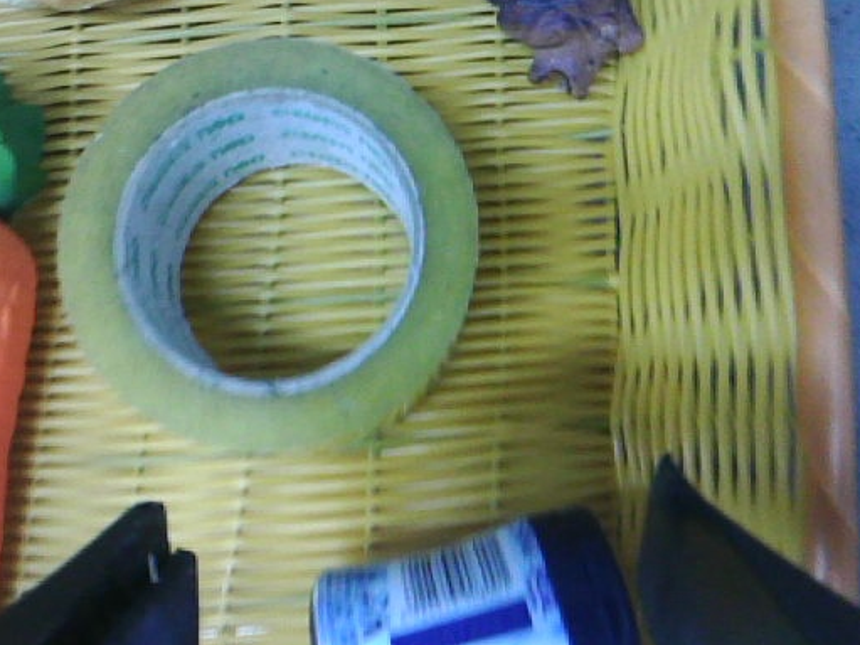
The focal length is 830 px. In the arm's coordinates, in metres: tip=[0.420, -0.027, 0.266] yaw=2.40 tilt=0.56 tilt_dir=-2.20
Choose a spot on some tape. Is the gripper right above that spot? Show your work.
Tape: pixel (238, 111)
Where the gripper would land: (448, 523)
Gap right in the image: about -0.052 m
Gap up in the image: about 0.114 m
Image right, in the arm's axes = (cos(yaw), sin(yaw)) = (cos(2.40), sin(2.40)) = (-0.737, 0.675)
Image up, in the arm's axes = (-sin(yaw), cos(yaw)) = (-0.675, -0.737)
Move = gap right * image right + gap up * image up = -0.052 * (-0.737, 0.675) + 0.114 * (-0.675, -0.737) = (-0.039, -0.119) m
New position = tip + move = (0.420, -0.027) + (-0.039, -0.119) = (0.381, -0.146) m
Distance to move = sqrt((-0.039)^2 + (-0.119)^2) = 0.125 m
Lined up (within 0.02 m)? 0.125 >= 0.02, so no
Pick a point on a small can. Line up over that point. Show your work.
Small can: pixel (504, 627)
Where the gripper would land: (448, 523)
Gap right in the image: about 0.015 m
Gap up in the image: about -0.023 m
Image right, in the arm's axes = (cos(yaw), sin(yaw)) = (cos(2.40), sin(2.40)) = (-0.737, 0.675)
Image up, in the arm's axes = (-sin(yaw), cos(yaw)) = (-0.675, -0.737)
Move = gap right * image right + gap up * image up = 0.015 * (-0.737, 0.675) + (-0.023) * (-0.675, -0.737) = (0.004, 0.027) m
New position = tip + move = (0.420, -0.027) + (0.004, 0.027) = (0.424, 0.000) m
Distance to move = sqrt(0.004^2 + 0.027^2) = 0.027 m
Lined up already (within 0.02 m)? 0.027 >= 0.02, so no
